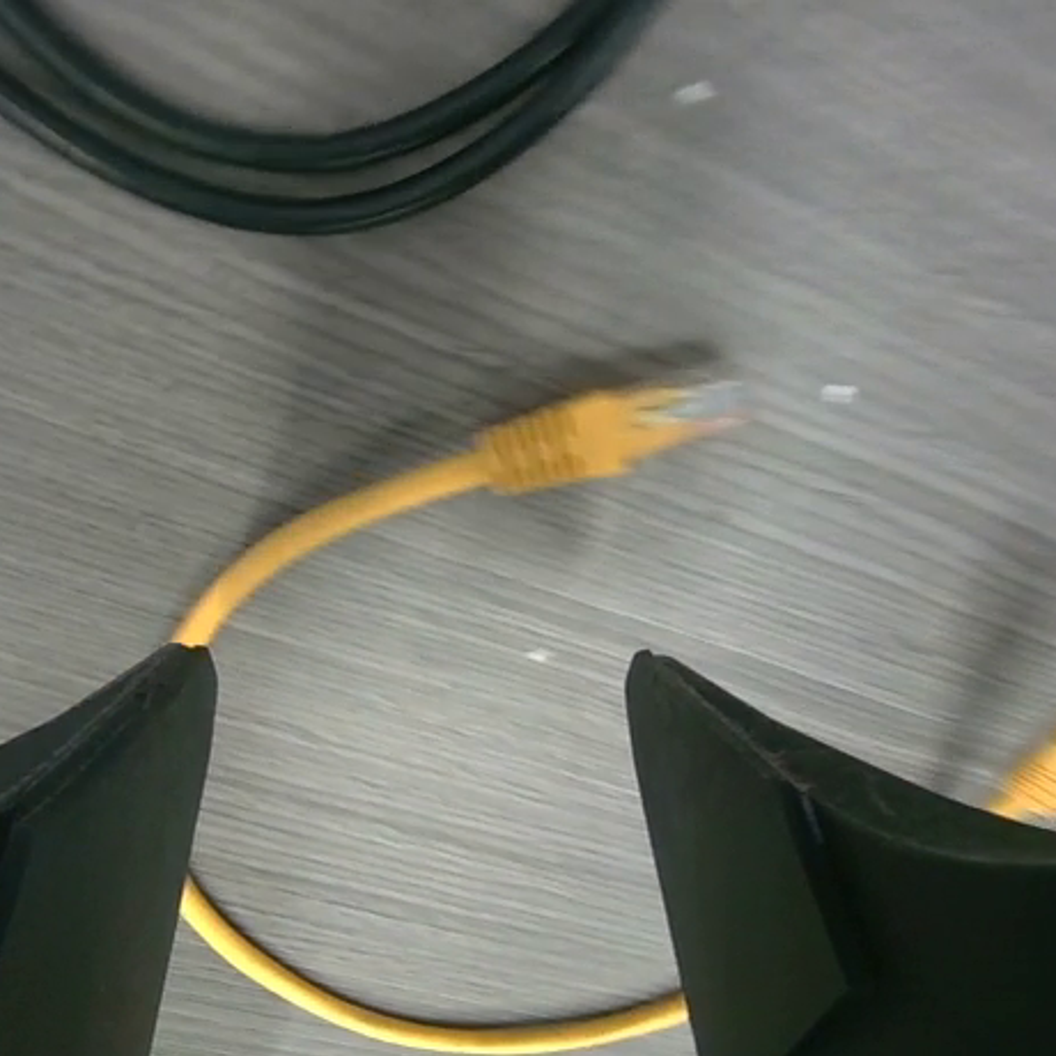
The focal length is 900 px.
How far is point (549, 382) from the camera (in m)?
0.15
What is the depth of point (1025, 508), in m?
0.17
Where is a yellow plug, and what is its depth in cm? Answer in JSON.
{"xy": [600, 435], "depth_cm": 14.7}
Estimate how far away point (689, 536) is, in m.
0.17
